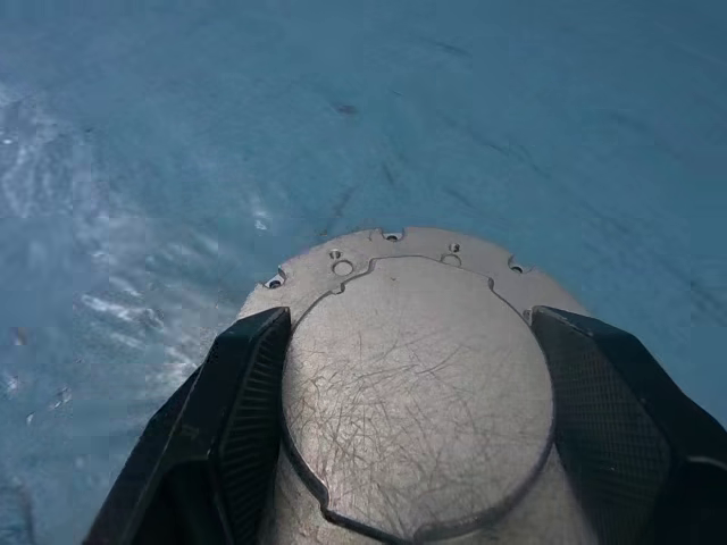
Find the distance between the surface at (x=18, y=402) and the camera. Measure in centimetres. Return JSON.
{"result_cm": 12.0}
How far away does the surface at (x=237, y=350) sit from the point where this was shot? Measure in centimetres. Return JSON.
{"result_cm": 7.8}
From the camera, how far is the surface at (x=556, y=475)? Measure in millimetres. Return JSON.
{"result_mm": 80}
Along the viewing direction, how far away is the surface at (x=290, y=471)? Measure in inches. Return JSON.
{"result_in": 3.2}
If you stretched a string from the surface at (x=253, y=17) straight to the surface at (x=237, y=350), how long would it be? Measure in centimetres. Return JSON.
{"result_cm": 18.3}
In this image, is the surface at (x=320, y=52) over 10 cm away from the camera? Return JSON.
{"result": true}
